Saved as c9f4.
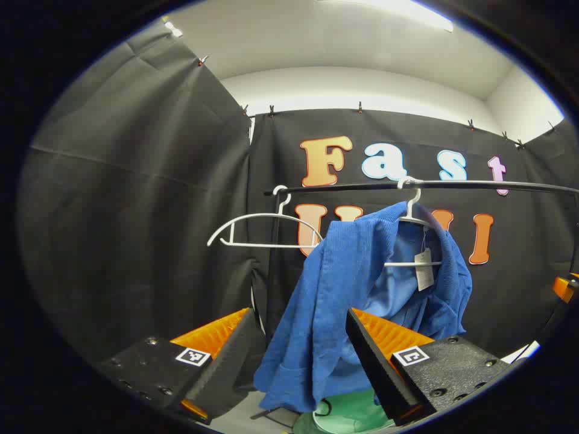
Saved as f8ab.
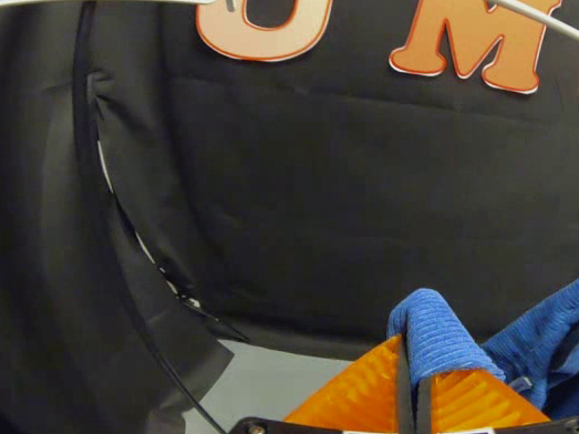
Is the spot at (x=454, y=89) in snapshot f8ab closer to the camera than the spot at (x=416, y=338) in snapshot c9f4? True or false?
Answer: false
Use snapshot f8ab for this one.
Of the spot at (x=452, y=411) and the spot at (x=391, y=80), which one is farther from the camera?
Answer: spot at (x=391, y=80)
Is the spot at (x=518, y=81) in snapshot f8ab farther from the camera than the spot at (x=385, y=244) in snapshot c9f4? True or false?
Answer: true
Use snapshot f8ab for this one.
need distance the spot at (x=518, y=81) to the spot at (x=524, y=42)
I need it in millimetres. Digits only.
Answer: 97
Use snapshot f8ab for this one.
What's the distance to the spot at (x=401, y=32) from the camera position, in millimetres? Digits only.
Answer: 552
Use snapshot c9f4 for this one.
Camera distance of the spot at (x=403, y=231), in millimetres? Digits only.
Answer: 324
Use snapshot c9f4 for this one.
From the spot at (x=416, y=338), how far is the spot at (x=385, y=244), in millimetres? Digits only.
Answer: 212
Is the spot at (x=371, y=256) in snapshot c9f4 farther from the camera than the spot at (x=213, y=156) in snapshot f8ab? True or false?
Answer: false
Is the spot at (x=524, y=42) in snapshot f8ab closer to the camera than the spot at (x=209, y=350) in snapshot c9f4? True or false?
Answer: false
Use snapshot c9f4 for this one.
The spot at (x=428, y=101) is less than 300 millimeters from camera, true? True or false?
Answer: false
